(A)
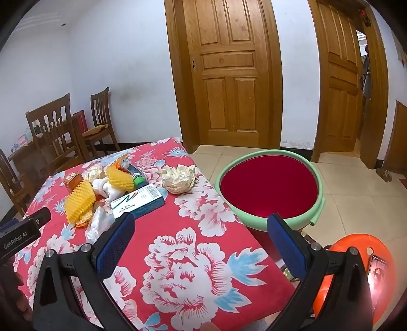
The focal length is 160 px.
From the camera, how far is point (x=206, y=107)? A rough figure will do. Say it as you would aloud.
Five feet
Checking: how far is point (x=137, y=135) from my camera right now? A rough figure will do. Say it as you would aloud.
Six feet
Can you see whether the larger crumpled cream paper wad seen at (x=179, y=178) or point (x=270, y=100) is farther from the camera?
Point (x=270, y=100)
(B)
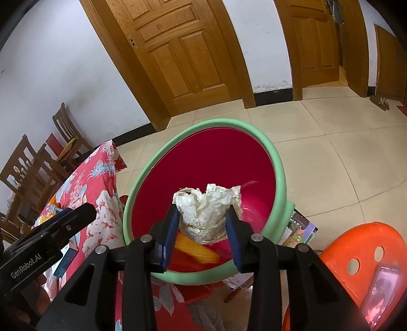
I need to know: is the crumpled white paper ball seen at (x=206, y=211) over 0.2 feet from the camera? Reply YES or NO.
YES
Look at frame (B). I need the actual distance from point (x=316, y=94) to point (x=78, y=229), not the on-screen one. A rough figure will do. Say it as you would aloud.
Six feet
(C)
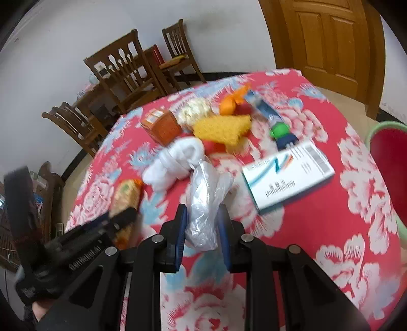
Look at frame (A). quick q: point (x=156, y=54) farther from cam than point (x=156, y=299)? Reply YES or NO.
YES
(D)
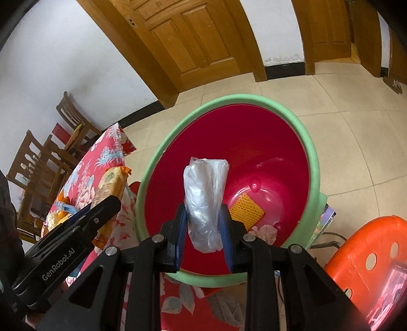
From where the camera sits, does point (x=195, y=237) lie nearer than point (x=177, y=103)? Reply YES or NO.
YES
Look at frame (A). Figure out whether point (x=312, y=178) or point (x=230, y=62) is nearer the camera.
Point (x=312, y=178)
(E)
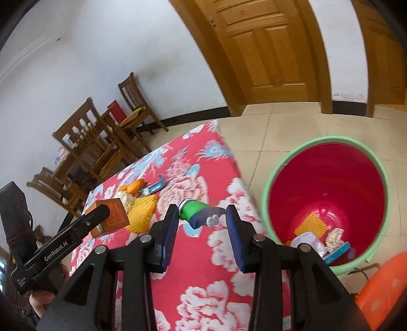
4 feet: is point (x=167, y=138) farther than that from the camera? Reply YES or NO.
YES
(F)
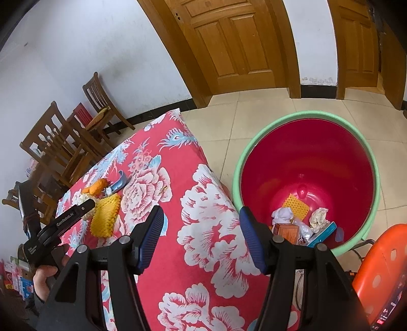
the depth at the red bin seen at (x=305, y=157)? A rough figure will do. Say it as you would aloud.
One foot
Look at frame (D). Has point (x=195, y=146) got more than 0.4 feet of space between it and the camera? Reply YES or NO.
YES
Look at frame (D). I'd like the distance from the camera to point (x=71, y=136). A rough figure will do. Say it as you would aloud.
Five feet
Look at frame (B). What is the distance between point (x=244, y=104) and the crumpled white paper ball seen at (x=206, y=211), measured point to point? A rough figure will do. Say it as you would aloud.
Four feet
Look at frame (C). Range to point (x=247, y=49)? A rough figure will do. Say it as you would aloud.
Four feet
